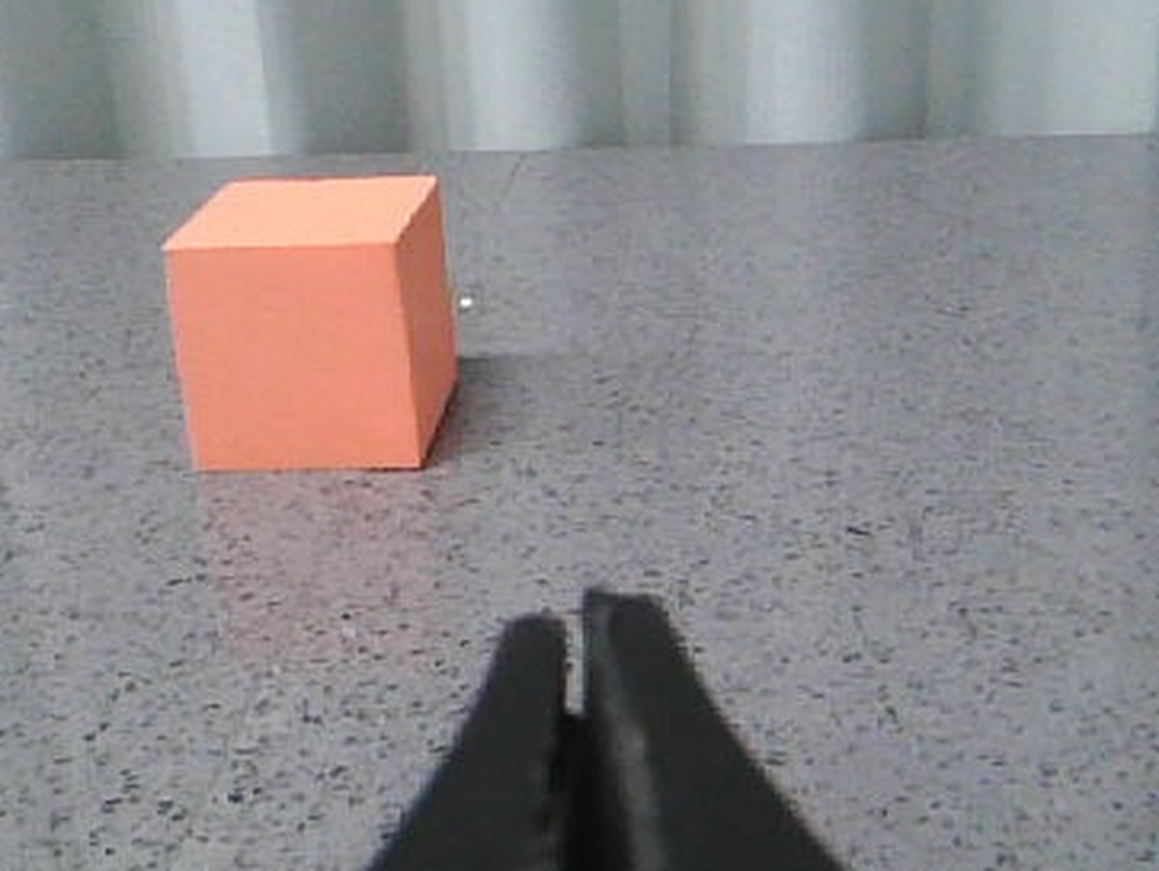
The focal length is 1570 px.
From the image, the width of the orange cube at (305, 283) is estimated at seventy-six millimetres.
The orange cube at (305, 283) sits three hundred ninety-one millimetres from the camera.
